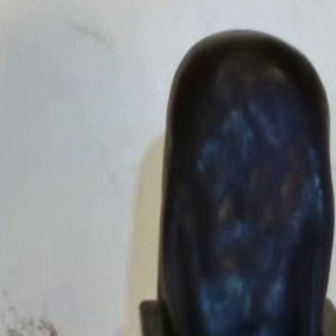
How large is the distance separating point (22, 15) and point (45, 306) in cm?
9.6

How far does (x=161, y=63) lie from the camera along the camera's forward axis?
28.9cm

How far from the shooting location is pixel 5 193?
0.285m

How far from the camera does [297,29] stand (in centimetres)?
29.1

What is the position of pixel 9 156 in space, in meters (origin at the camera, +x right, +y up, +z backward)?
(-0.052, 0.004, -0.286)

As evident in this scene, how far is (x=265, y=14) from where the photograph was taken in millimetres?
291

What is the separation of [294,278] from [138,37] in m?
0.144

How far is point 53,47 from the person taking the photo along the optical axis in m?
0.289

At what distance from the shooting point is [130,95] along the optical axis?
28.8cm

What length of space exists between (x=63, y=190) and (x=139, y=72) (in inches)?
1.80

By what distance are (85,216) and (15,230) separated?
23 millimetres

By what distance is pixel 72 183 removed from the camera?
0.286 metres

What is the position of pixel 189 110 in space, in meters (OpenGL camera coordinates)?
(0.004, 0.011, -0.171)

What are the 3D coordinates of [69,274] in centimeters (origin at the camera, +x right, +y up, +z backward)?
(-3.2, -3.4, -28.3)

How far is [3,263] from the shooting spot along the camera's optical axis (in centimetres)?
28.3

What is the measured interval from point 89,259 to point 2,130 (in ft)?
0.168

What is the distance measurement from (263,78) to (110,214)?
0.414ft

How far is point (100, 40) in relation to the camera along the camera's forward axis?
11.38 inches
